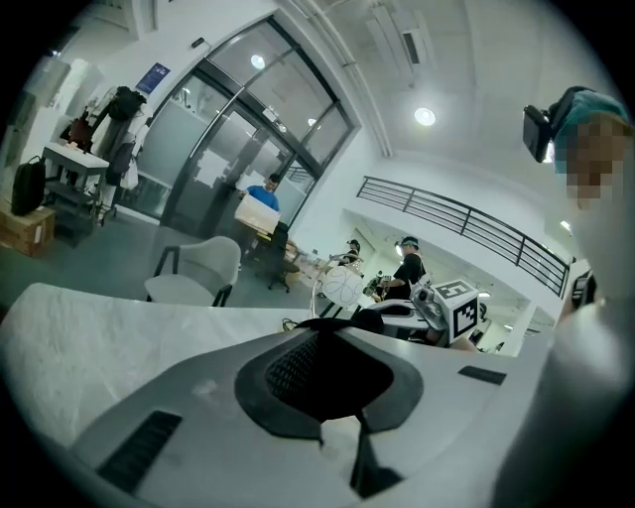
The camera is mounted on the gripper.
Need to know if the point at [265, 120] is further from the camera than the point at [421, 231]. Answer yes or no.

no

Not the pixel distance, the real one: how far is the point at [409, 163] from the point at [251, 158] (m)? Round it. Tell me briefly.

They're about 4.2 m apart.

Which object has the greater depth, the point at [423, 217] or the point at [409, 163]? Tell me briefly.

The point at [409, 163] is more distant.

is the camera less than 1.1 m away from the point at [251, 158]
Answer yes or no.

no

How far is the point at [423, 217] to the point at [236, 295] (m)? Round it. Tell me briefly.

I get 4.1 m.

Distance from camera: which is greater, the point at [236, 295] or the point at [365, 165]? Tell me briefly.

The point at [365, 165] is more distant.

